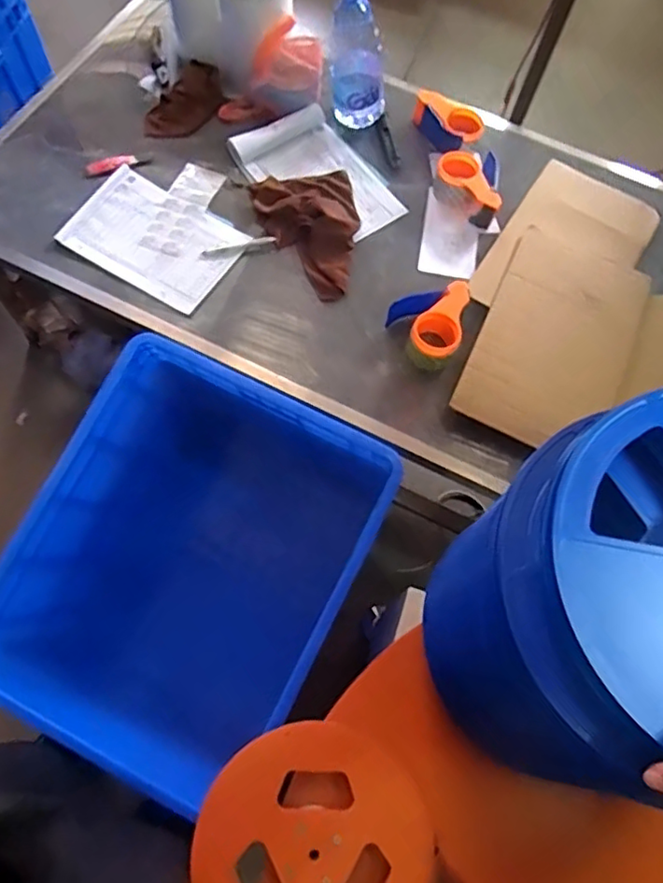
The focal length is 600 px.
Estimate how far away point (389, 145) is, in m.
1.216
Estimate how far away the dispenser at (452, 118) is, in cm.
119.5
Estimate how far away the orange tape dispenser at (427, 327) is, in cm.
104.2
